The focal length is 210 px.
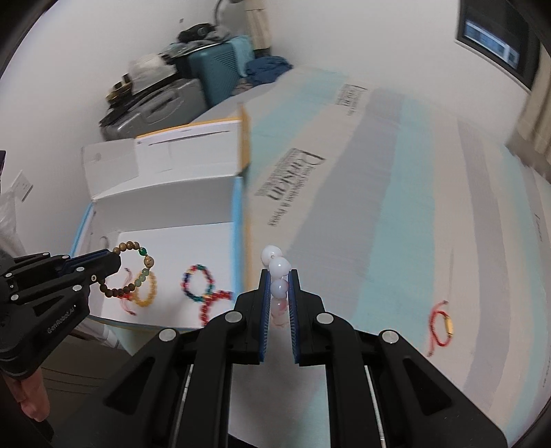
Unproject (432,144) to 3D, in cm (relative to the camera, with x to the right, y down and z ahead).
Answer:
(55.0, -29.3, 59.1)

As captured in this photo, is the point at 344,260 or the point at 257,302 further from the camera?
the point at 344,260

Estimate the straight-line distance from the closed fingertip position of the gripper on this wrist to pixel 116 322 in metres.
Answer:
0.25

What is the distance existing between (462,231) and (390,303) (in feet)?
1.00

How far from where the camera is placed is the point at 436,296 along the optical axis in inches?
12.16

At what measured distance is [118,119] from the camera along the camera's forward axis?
54.9 centimetres

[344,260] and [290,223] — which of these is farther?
[290,223]

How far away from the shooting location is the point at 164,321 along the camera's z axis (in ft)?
0.99

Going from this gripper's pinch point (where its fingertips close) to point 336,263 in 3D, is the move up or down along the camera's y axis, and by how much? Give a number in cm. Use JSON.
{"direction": "down", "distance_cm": 3.2}

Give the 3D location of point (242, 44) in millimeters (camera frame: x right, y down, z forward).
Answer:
(-198, -902, 764)

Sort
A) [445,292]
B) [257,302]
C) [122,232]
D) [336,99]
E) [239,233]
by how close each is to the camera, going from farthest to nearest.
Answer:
[336,99], [122,232], [445,292], [239,233], [257,302]

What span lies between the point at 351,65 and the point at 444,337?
1.15 m

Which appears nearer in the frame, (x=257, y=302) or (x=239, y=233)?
(x=257, y=302)

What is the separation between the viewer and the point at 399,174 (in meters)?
0.51

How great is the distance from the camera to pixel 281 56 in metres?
0.92

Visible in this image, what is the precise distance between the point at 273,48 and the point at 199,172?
37.87 inches

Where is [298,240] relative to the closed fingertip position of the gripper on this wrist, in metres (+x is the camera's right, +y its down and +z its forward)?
(0.030, -0.009, 0.266)

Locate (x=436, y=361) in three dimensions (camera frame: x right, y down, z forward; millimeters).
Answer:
(271, 237, 238)

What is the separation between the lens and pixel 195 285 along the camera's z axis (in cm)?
34.1

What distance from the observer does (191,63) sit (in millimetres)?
676

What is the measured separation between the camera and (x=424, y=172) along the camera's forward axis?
1.688ft

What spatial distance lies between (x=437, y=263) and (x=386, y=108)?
67.8 cm

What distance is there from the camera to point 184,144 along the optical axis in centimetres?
50.4

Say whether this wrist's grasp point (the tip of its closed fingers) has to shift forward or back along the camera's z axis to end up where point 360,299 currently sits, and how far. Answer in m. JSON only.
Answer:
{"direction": "forward", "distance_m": 0.194}

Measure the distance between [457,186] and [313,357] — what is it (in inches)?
27.24

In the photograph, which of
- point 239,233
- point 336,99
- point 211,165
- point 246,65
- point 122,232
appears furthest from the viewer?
point 246,65

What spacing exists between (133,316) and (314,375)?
33.5 cm
